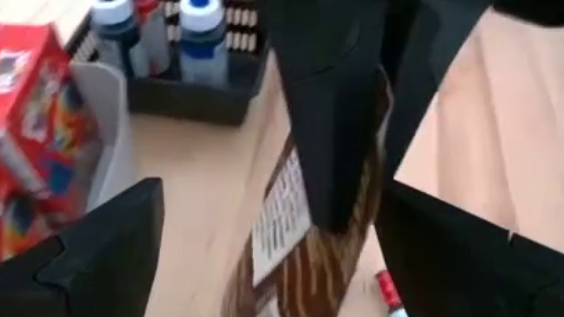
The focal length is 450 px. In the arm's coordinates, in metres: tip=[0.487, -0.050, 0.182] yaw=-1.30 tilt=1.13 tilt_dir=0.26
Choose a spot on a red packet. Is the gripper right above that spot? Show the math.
Red packet: at (11, 99)
Where the gripper would land: (268, 226)
Offset right in the image ≈ -0.118 m
Offset up in the image ≈ 0.101 m
Image right, in the arm's axes = (cos(yaw), sin(yaw)) = (cos(-1.30), sin(-1.30)) = (0.267, -0.964)
Image up, in the arm's axes = (-sin(yaw), cos(yaw)) = (0.964, 0.267)
Move = offset right × image right + offset up × image up = -0.118 × (0.267, -0.964) + 0.101 × (0.964, 0.267) = (0.066, 0.141) m
Target = tip + move = (0.487, -0.050) + (0.066, 0.141) = (0.553, 0.091) m
Length of the move = √(0.066² + 0.141²) = 0.156 m
Lined up (within 0.02 m)? 0.156 ≥ 0.02, so no
